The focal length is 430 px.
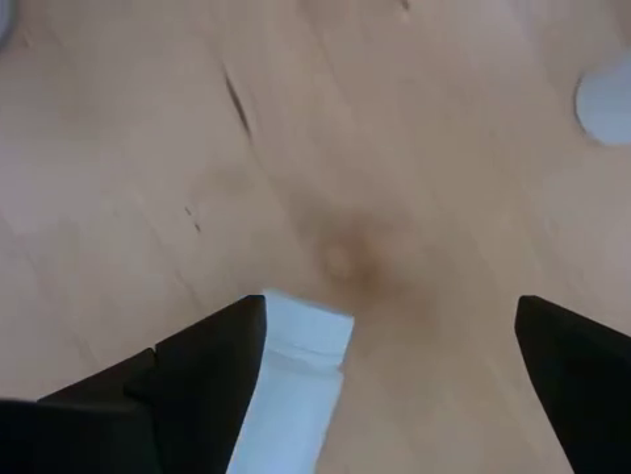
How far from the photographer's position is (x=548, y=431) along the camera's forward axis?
0.185 metres

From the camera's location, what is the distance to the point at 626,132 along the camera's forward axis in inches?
7.25

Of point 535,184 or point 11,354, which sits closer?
point 11,354

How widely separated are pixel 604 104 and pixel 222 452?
21.1 cm

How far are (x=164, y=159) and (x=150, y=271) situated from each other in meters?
0.046

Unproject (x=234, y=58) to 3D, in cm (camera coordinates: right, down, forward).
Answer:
(-3.4, -7.6, 18.5)

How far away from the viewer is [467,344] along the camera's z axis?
0.185 m

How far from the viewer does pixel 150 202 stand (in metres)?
0.179

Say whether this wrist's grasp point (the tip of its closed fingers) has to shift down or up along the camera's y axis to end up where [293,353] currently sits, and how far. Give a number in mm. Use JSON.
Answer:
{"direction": "down", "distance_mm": 19}

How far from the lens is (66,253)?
17.6cm

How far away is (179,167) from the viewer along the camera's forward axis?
18.1cm

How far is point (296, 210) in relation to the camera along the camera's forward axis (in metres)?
0.183

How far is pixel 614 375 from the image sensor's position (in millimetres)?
64

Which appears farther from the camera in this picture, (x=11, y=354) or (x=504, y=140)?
(x=504, y=140)

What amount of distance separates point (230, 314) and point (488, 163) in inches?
5.79

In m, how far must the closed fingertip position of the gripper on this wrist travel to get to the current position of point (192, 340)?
0.050

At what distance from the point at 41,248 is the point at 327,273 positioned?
4.43 inches

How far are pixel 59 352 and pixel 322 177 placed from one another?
12.5cm

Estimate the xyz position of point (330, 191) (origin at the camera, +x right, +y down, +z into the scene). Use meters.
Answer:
(0.007, -0.020, 0.185)

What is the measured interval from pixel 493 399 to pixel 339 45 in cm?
17.3

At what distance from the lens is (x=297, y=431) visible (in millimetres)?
142

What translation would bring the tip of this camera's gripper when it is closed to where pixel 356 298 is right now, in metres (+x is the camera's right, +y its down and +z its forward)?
(-0.003, 0.006, 0.075)

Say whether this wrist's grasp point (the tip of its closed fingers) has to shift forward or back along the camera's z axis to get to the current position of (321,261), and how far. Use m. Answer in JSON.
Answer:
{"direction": "forward", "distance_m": 0.075}

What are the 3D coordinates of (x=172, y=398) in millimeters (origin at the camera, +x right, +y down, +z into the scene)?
(-20, 23, 63)
